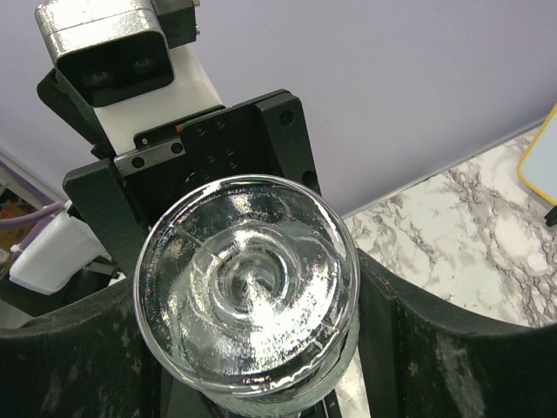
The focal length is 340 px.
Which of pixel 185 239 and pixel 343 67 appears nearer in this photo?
pixel 185 239

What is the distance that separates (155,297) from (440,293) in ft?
1.755

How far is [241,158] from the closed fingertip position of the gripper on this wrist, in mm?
54

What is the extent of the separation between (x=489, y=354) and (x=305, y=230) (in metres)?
0.067

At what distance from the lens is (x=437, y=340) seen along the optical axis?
6.0 cm

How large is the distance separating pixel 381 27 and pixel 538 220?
1.290ft

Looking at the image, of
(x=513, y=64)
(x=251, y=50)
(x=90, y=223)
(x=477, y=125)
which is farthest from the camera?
(x=477, y=125)

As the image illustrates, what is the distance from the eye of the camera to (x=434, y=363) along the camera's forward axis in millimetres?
61

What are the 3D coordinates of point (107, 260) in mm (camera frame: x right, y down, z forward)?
(-245, 69, 477)

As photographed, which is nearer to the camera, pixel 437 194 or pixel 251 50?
pixel 251 50

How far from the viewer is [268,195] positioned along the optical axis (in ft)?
0.372

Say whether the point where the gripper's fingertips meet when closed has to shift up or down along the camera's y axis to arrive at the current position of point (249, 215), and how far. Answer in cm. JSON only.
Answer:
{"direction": "up", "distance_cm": 1.8}

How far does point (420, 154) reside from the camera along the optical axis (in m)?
0.706

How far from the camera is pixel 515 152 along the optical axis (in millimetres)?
632

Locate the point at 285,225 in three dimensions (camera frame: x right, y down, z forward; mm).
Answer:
(2, 5, 111)

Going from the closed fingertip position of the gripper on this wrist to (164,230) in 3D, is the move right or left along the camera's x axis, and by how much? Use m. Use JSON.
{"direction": "left", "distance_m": 0.031}

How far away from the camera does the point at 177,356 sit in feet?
0.292

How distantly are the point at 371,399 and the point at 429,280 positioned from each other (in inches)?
19.85

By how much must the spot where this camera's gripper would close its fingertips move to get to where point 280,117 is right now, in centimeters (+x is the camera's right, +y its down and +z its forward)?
(0.6, -6.4, 1.3)

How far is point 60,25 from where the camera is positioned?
120 millimetres

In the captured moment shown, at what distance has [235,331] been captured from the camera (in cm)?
9.6

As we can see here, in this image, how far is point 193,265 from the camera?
0.106 meters

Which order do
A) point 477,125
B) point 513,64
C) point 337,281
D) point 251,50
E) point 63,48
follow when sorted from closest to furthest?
point 337,281
point 63,48
point 251,50
point 513,64
point 477,125

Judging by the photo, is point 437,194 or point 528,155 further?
point 437,194

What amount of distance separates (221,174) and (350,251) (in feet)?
0.303

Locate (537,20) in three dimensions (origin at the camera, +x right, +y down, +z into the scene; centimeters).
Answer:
(43.0, -32.1, 56.7)

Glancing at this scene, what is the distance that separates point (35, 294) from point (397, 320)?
1.532 ft
